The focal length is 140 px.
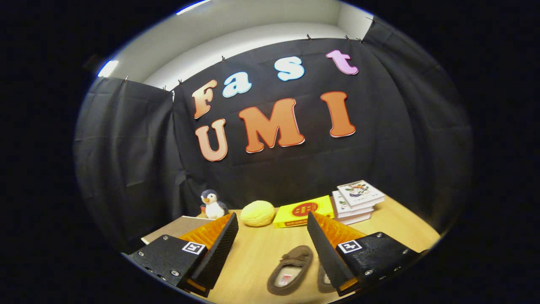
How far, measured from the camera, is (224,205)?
27.08 inches

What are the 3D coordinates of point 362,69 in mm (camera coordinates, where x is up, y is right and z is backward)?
(680, 596, -602)

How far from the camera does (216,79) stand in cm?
86.5

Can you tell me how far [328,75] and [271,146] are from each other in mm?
633

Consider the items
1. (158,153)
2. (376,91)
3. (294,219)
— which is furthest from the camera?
(158,153)

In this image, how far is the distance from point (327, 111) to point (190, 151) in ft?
3.55

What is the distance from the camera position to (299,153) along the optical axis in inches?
30.84

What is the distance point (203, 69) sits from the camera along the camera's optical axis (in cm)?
89.5

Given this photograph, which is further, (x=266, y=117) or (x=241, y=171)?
(x=241, y=171)

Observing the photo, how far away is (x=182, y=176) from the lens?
0.99 metres

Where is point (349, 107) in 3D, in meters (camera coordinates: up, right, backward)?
(0.340, 0.443, -0.678)

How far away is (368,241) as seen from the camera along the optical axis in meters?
0.06

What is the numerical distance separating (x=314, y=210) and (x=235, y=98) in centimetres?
88.9

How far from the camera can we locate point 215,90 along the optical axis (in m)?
0.87

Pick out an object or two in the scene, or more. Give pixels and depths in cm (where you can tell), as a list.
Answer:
- wooden table [257,249]: 39.8 cm
- flat brown panel [177,228]: 36.8 cm
- small penguin plush [212,205]: 66.1 cm
- yellow flat box [303,210]: 56.3 cm
- brown moccasin shoe [290,270]

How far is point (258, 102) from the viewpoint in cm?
79.5

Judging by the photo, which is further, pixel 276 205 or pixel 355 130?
pixel 276 205

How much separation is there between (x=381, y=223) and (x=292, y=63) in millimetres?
1097
